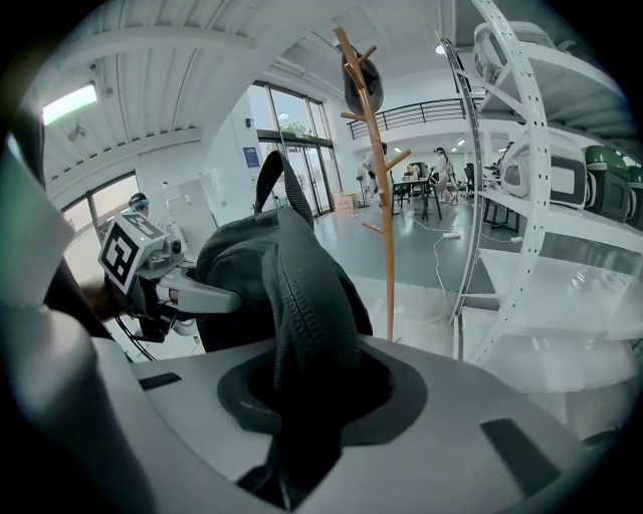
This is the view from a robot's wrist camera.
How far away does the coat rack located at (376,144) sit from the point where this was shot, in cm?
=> Somewhere near 39.0 centimeters.
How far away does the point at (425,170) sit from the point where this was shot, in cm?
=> Somewhere near 353.8 centimeters.
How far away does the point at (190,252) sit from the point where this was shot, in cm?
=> Somewhere near 176.6 centimeters.
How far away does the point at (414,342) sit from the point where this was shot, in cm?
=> Somewhere near 95.8 centimeters.
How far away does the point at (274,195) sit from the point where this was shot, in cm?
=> Somewhere near 332.9 centimeters.
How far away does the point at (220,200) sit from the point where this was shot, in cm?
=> Somewhere near 211.1 centimeters.
